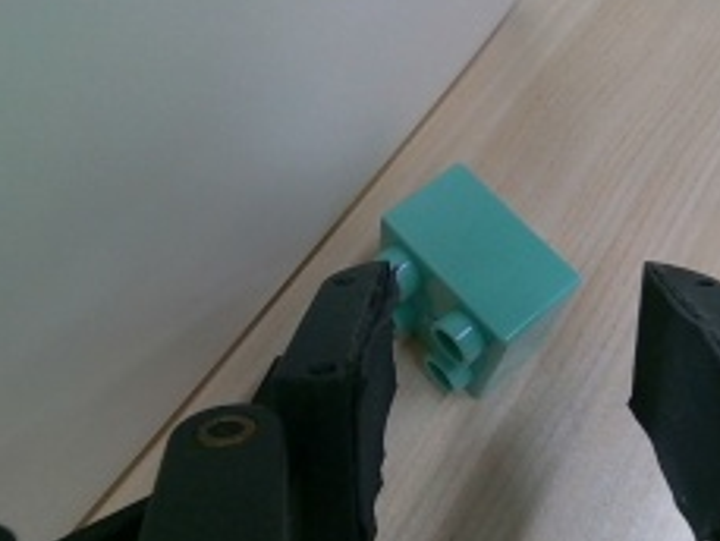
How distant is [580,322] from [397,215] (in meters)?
0.052

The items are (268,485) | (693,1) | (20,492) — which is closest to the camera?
(268,485)

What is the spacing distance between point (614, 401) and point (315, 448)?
0.083m

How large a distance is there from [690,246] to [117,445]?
0.414 ft

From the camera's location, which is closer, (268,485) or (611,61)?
(268,485)

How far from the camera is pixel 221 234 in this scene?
0.350 ft

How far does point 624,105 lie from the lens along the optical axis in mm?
171

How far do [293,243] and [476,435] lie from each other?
0.051 metres

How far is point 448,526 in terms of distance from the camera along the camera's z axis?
12.5 centimetres

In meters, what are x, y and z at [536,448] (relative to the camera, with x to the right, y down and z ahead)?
(0.035, 0.035, 0.131)

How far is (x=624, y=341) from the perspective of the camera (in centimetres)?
14.1

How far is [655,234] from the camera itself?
0.504 ft

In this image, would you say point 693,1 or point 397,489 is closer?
point 397,489

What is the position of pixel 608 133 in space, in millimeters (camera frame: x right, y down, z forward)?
(63, -35, 167)

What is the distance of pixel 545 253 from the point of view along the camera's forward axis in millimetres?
116

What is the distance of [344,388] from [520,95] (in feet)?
0.400

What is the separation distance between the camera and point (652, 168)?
0.532 ft

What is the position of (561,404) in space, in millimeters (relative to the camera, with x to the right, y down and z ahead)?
(41, 27, 135)

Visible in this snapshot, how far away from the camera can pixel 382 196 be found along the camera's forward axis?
158 millimetres

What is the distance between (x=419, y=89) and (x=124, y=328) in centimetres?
7.7

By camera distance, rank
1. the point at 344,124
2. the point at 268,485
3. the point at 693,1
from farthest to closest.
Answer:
the point at 693,1
the point at 344,124
the point at 268,485

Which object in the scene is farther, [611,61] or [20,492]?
[611,61]

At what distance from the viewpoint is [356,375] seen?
0.076 metres
